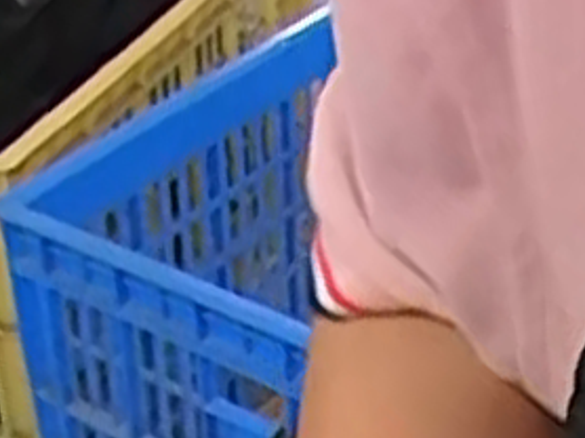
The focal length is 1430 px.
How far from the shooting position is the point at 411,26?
271mm

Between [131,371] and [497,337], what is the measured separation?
0.990 meters

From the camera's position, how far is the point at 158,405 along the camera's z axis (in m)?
1.300

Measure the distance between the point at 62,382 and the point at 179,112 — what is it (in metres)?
0.293

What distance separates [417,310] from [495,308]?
0.050m

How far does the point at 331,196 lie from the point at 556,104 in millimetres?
129

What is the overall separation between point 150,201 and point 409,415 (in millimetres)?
1076

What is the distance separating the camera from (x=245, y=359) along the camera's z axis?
1162 millimetres

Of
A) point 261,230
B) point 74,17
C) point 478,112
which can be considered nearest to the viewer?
point 478,112

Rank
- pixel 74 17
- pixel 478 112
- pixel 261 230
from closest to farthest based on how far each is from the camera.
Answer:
pixel 478 112 → pixel 261 230 → pixel 74 17

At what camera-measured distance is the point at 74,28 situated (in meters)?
1.781

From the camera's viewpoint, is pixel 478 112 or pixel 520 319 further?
pixel 520 319

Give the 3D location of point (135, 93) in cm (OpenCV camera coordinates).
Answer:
(-16.4, -13.1, 149.4)

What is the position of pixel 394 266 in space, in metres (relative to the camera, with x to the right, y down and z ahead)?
(0.025, 0.012, 0.360)

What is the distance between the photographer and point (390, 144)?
0.289 m

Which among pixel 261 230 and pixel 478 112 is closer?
pixel 478 112

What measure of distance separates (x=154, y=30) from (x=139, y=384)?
413 mm

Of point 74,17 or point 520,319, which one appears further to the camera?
point 74,17

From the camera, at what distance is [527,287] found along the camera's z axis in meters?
0.304

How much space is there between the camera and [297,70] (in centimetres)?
156.1

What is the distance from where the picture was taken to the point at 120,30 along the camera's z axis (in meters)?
1.831

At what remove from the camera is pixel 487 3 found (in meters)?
0.271

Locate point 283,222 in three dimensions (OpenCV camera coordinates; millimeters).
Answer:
(-11, 4, 1650)
